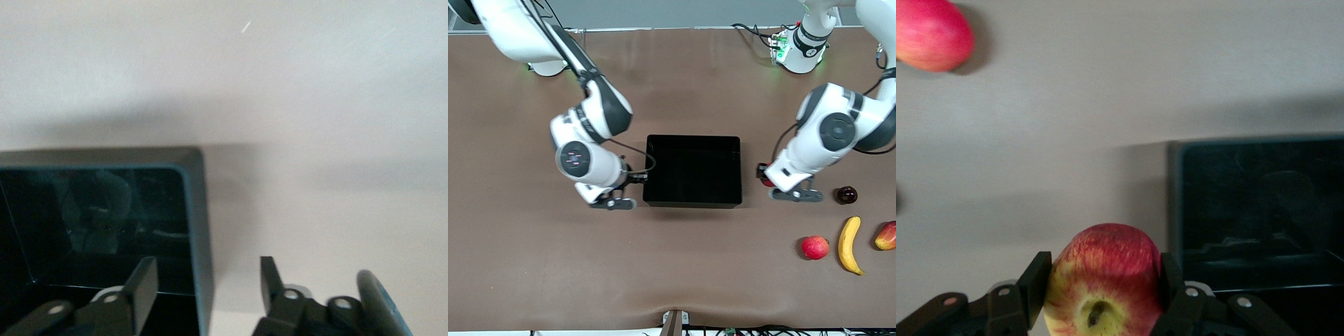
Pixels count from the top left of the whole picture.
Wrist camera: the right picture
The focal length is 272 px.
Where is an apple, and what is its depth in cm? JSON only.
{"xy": [1102, 281], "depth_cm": 12.6}
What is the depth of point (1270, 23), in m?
0.32
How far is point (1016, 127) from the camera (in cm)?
33.6
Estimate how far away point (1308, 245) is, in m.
0.38
